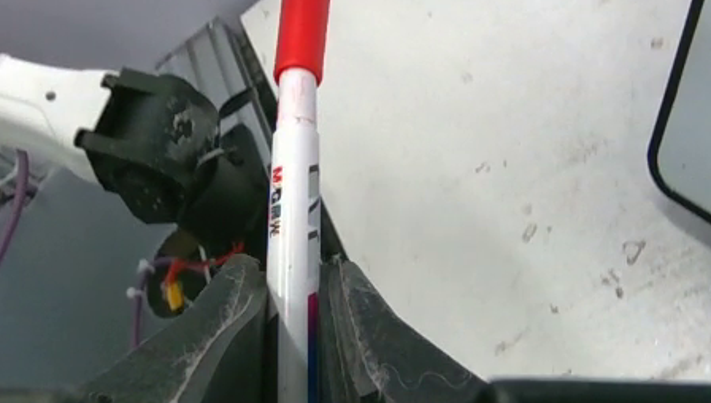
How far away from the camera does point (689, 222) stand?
0.372m

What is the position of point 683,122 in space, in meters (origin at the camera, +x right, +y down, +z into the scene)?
(0.158, -0.038, 0.343)

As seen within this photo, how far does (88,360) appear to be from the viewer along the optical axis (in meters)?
0.572

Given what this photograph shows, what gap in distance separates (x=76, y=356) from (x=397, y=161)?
32.6 centimetres

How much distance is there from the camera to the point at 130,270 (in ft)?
1.982

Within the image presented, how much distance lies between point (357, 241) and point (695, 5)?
253 millimetres

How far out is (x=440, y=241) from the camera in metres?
0.448

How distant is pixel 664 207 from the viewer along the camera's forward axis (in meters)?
0.384

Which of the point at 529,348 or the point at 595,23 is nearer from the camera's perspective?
the point at 529,348

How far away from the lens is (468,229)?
17.42 inches

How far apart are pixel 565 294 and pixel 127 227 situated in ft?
1.367

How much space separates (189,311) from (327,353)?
0.022 meters

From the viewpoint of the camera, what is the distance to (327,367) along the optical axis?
0.104 metres

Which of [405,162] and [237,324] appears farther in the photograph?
[405,162]

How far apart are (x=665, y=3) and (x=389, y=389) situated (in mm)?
447

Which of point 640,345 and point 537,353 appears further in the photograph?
point 537,353

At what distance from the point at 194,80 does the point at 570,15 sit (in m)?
0.389

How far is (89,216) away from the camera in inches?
27.10

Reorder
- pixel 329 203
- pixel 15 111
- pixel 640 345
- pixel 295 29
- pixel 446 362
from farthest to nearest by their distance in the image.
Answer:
pixel 329 203 → pixel 15 111 → pixel 640 345 → pixel 295 29 → pixel 446 362

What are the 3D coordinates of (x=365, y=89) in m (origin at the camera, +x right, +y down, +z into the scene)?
(0.007, -0.091, 0.563)

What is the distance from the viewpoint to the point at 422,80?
0.534m

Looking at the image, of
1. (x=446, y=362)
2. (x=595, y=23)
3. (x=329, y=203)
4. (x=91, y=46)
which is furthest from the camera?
(x=91, y=46)

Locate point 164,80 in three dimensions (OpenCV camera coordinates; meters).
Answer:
(-0.130, -0.082, 0.458)
